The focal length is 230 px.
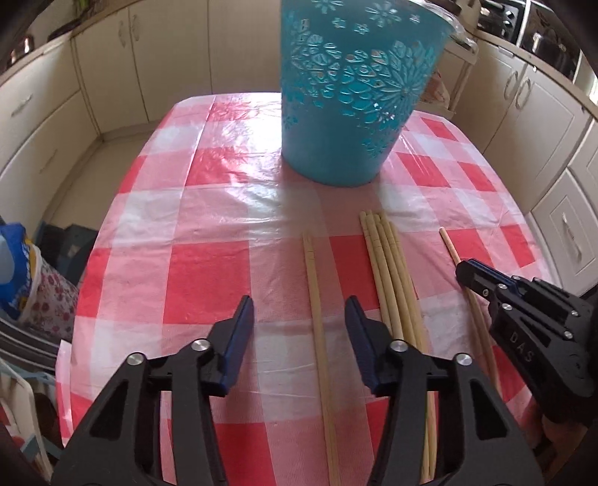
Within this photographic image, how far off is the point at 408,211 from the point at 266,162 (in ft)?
0.453

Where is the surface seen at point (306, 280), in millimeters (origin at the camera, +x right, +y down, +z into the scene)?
(6, 23, 147)

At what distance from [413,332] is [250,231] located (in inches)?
5.20

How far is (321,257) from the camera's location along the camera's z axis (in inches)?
6.18

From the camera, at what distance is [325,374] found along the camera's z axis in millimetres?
114

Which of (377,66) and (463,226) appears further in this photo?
(463,226)

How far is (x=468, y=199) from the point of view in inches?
8.36

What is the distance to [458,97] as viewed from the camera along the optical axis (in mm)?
624

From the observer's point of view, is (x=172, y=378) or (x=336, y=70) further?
(x=336, y=70)

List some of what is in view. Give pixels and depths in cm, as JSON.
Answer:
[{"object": "teal cut-out basket", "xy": [348, 97], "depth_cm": 12.2}, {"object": "red-and-white checked tablecloth", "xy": [209, 232], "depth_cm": 15.8}]

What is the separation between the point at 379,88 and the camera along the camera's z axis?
11.1 cm

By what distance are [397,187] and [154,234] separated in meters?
0.218

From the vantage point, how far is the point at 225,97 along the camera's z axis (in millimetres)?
279

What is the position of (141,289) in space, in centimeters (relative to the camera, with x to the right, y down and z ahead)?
(-10.5, 3.1, 12.7)

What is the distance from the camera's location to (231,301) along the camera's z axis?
13.4 centimetres

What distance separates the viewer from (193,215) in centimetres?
16.5

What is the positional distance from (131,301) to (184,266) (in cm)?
4.7

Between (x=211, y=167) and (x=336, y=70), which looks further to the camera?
(x=211, y=167)
